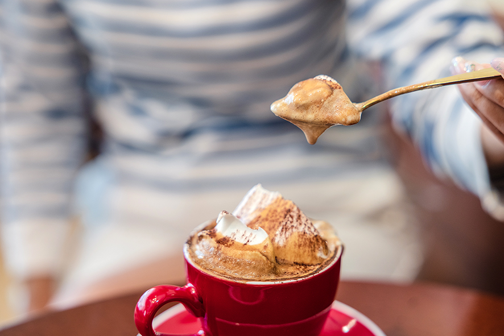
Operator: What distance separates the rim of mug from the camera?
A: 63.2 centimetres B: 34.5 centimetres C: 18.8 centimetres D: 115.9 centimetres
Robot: B: 34.5 centimetres
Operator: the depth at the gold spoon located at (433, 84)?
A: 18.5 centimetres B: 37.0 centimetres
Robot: B: 37.0 centimetres
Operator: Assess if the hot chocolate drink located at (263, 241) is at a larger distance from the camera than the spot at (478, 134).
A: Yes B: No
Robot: B: No
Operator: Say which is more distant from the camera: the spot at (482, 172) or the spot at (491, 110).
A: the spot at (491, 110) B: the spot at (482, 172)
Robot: B: the spot at (482, 172)
